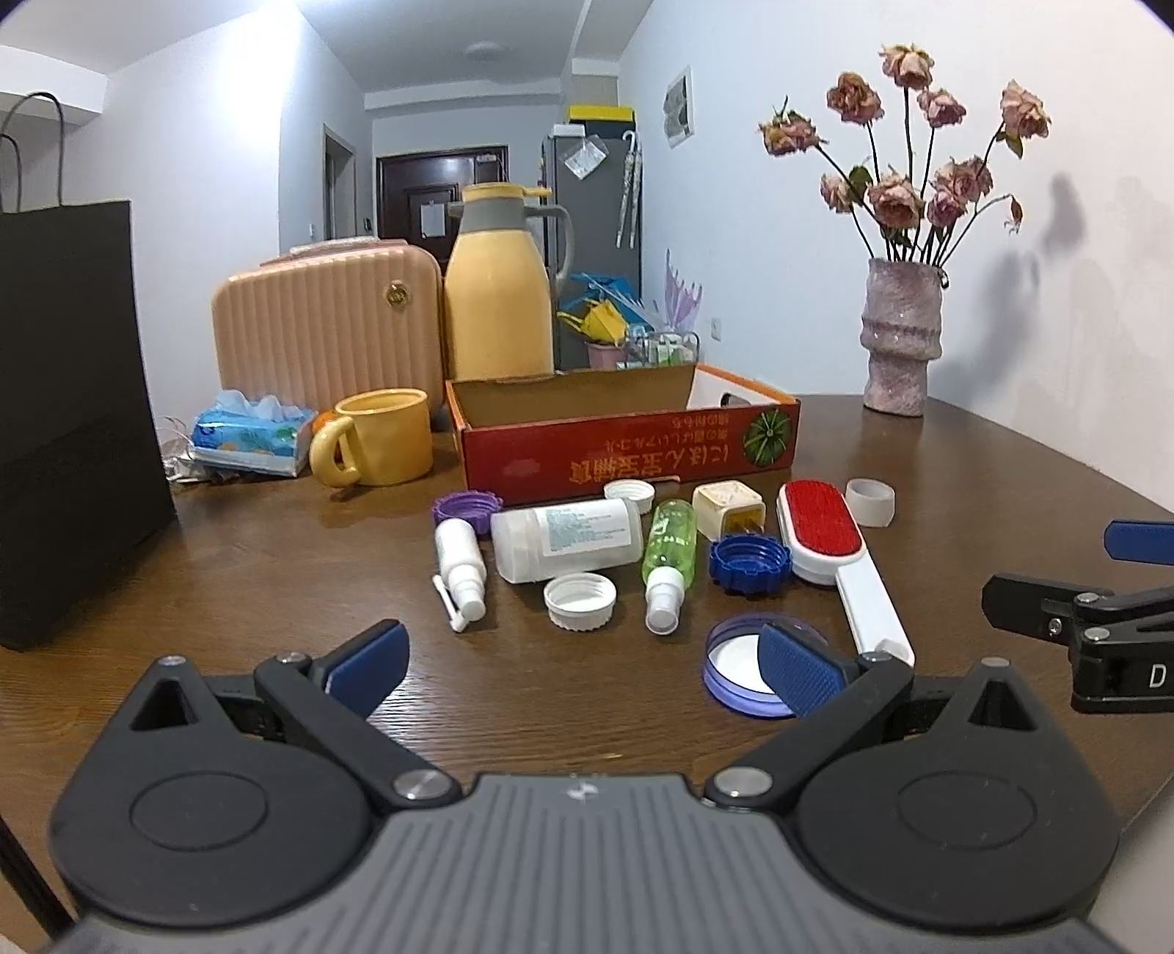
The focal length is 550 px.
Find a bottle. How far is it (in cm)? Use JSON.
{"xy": [670, 555], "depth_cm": 33.3}
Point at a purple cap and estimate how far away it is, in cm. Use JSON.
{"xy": [743, 693], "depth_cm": 24.2}
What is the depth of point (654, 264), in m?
2.851
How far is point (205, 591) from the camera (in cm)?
33.4
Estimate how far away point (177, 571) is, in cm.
35.7
